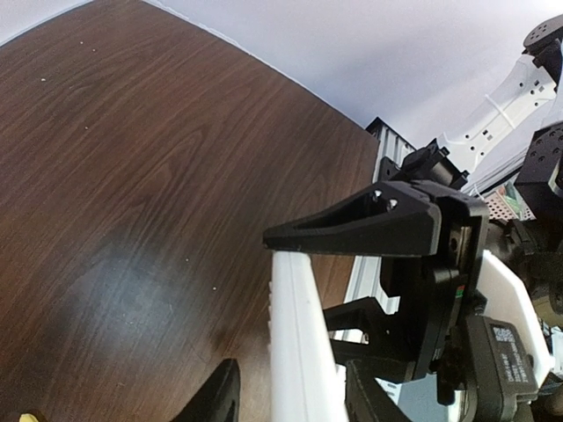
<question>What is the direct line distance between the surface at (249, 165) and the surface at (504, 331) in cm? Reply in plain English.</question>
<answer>As the crow flies, the surface at (249, 165) to the surface at (504, 331) is 36.5 centimetres.</answer>
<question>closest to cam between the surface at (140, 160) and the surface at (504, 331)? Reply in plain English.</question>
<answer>Of the surface at (140, 160) and the surface at (504, 331), the shallower in depth is the surface at (504, 331).</answer>
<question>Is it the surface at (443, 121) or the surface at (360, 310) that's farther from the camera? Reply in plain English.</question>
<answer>Of the surface at (443, 121) and the surface at (360, 310), the camera is farther from the surface at (443, 121).</answer>
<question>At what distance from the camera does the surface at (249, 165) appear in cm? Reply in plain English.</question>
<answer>Looking through the camera, the surface at (249, 165) is about 40.0 centimetres away.</answer>
